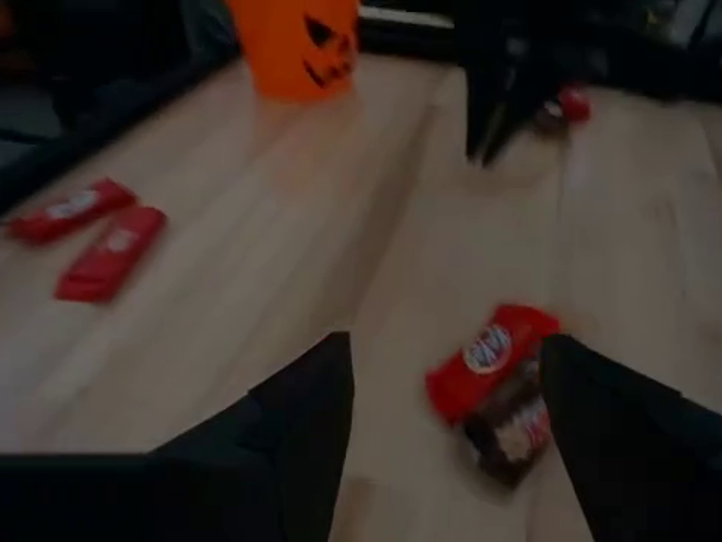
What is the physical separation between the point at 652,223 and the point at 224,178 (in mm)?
339

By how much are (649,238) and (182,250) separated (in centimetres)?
33.4

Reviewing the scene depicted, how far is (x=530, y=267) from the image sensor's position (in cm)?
32.2

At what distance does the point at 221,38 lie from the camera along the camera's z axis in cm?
59.1

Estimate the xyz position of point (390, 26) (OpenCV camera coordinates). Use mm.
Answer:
(39, -317, 630)

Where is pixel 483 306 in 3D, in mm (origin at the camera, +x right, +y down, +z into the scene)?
(77, 22, 298)

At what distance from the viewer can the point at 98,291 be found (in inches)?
12.16

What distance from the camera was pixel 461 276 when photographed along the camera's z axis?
0.318 metres

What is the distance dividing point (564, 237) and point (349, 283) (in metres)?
0.161

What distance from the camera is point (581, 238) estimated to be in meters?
0.343

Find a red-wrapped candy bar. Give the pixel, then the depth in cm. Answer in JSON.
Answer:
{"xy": [485, 359], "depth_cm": 25.7}

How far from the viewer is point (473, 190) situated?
389 millimetres

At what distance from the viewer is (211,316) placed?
30.0 centimetres

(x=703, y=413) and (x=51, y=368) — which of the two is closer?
(x=703, y=413)

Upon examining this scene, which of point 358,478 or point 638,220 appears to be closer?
point 358,478

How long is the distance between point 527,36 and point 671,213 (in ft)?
0.642

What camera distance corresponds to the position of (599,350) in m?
0.270

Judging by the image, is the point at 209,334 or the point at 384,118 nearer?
the point at 209,334
